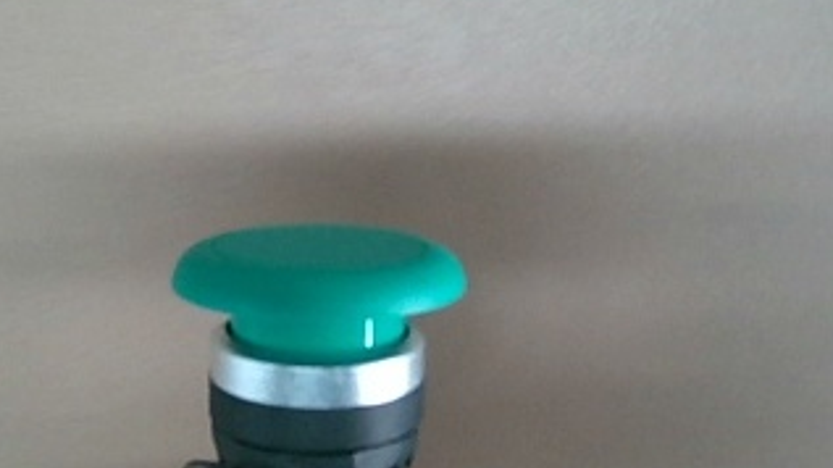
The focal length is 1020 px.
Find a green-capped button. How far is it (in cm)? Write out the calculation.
Location: (311, 293)
Endpoints: (180, 294), (461, 294)
Span in the image = 461 - 180 = 281 px
Real span ≈ 3.9 cm
Distance from the camera = focal length × real span / span in the image = 1020 × 3.9 / 281 = 14.2 cm
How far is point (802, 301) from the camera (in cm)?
21.9
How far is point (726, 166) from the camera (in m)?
0.215
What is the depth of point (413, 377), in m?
0.139
